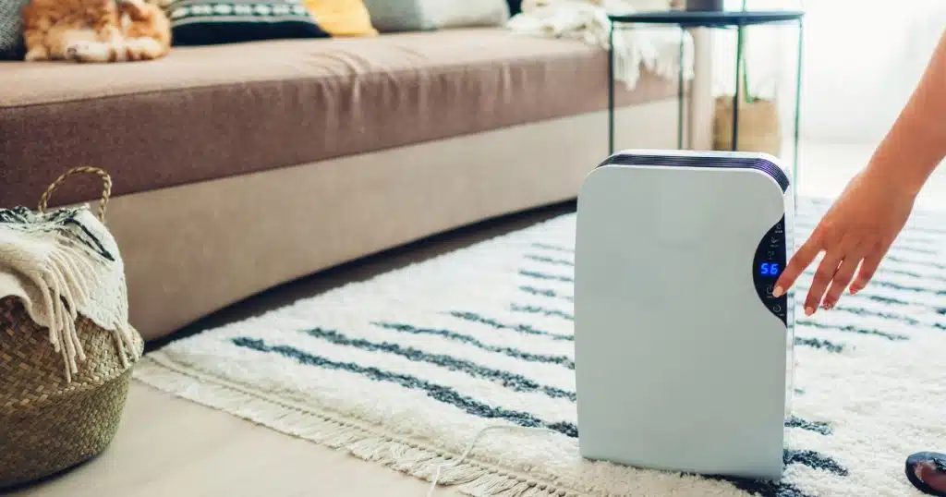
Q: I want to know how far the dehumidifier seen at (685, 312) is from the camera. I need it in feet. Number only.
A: 6.9
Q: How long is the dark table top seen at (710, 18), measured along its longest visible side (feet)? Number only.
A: 1.5
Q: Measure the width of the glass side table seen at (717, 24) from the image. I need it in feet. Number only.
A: 1.5
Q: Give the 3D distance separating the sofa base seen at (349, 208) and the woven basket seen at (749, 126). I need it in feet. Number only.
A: 4.9
